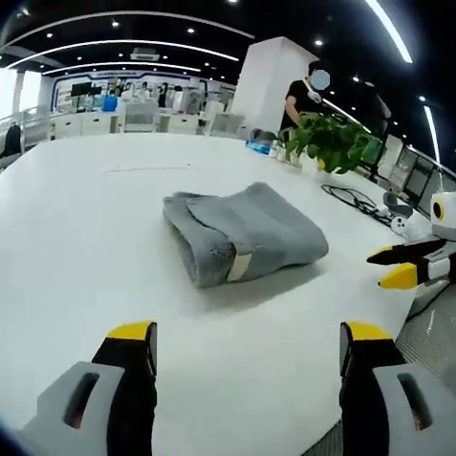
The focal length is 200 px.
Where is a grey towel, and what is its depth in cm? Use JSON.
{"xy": [241, 236], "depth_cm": 21.6}
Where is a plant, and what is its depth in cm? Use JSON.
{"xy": [338, 142], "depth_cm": 66.6}
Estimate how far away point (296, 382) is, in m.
0.139
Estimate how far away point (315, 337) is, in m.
0.187
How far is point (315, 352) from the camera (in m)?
0.171
